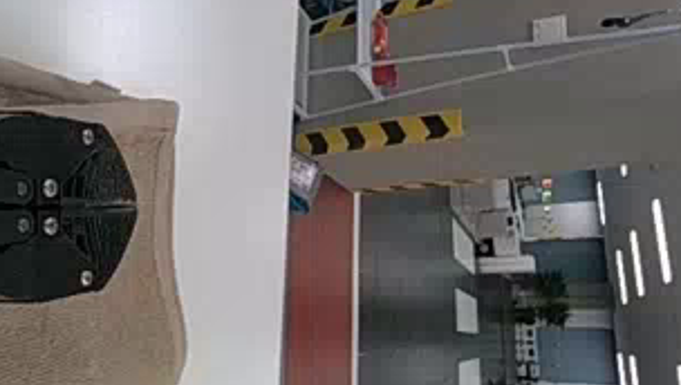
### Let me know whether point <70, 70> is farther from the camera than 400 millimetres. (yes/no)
no

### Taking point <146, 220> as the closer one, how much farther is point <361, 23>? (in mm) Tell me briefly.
By about 1720 millimetres.

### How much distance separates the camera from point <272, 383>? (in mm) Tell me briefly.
Approximately 494 millimetres.

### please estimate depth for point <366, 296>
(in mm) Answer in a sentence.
Point <366, 296> sits about 3308 millimetres away.

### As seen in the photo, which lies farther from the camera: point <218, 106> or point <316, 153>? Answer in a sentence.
Point <316, 153> is the more distant one.

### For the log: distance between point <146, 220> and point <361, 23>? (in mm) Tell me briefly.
Roughly 1873 millimetres in a straight line.

